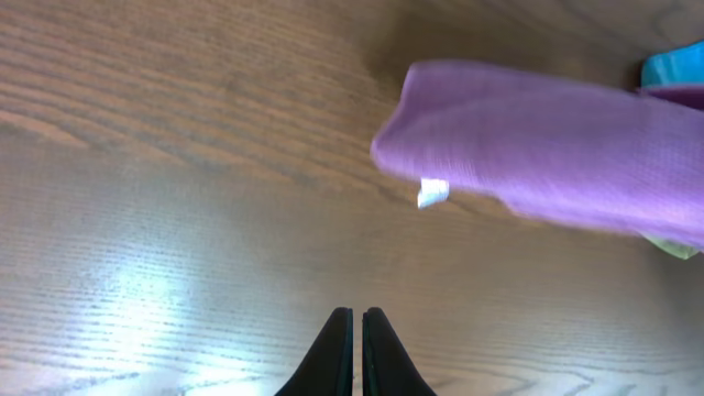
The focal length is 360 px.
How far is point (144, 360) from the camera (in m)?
0.301
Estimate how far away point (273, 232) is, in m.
0.319
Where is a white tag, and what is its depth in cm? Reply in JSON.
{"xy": [433, 193], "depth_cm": 35.5}
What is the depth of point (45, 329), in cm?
28.0
